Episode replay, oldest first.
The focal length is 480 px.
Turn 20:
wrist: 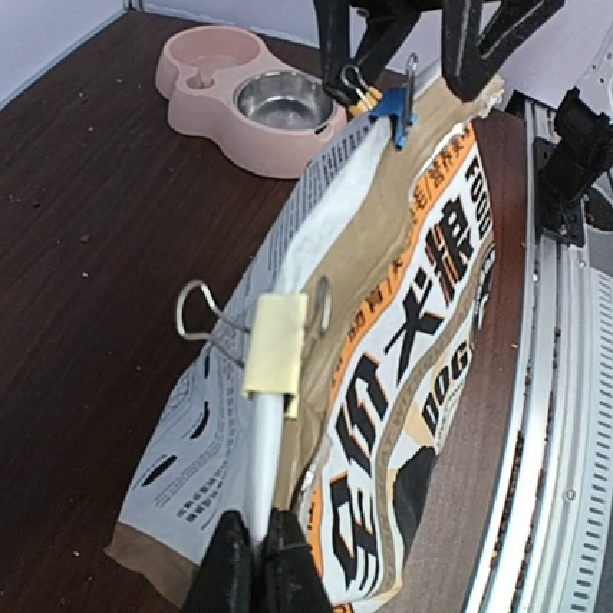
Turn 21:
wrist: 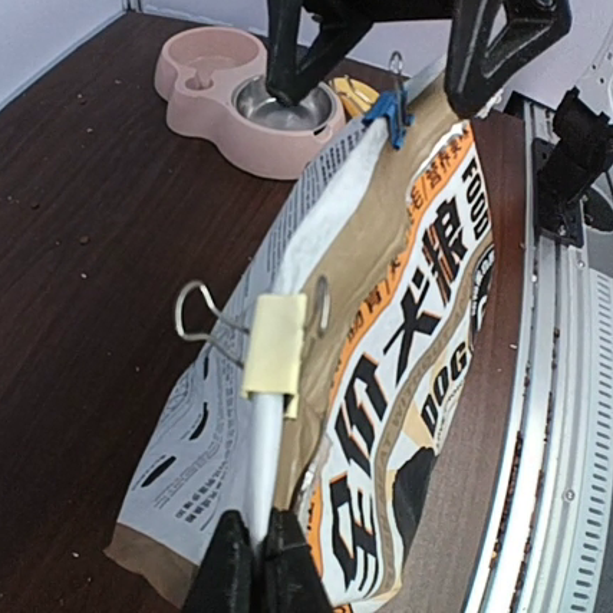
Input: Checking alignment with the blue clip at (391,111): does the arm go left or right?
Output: right
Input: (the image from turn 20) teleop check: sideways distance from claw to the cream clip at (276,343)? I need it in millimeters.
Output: right by 4
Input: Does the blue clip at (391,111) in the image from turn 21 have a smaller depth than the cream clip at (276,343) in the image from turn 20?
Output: Nope
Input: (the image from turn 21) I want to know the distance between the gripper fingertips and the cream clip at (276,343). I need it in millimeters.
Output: 41
